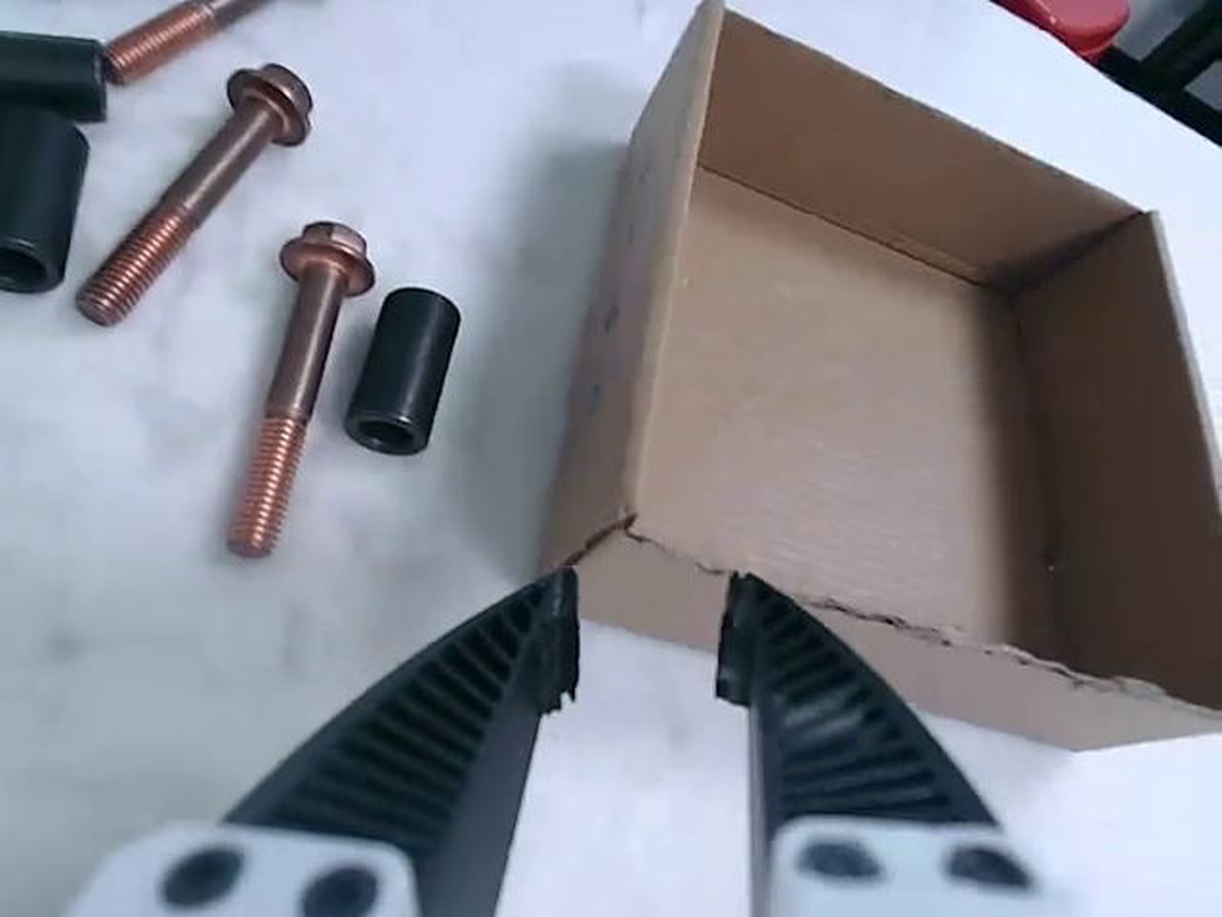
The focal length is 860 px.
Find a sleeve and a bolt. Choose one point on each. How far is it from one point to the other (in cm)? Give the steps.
Sleeve: pixel (403, 371), depth ≈ 17.5 cm
Bolt: pixel (285, 390), depth ≈ 16.9 cm
Difference across the image ≈ 2.2 cm
Depth difference = 17.5 - 16.9 = 0.6 cm
Distance = √(difference across the image² + depth difference²) = √(2.2² + 0.6²) = 2.3 cm
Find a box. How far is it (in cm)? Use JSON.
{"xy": [631, 383], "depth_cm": 16.1}
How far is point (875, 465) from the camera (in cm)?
22.4
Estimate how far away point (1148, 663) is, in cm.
20.6
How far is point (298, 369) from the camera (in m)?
0.171
